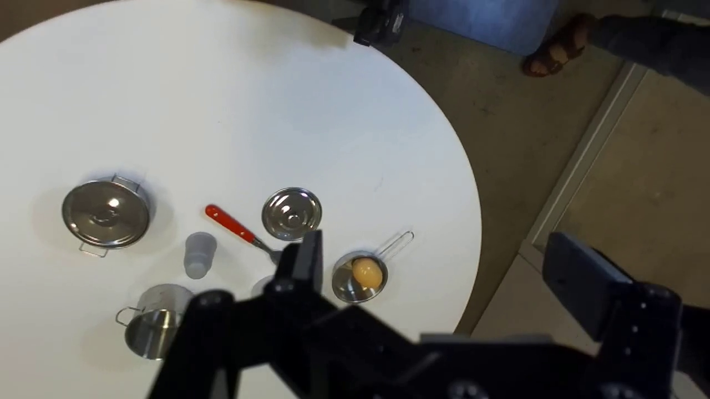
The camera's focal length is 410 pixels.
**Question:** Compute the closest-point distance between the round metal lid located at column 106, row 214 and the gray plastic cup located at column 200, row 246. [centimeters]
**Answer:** about 6.1 cm

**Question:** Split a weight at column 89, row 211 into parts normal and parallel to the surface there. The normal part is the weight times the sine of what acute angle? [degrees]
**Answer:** about 86°

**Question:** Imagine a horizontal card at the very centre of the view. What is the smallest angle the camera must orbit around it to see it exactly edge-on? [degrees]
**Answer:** about 62°

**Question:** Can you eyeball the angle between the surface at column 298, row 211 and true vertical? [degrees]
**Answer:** about 81°

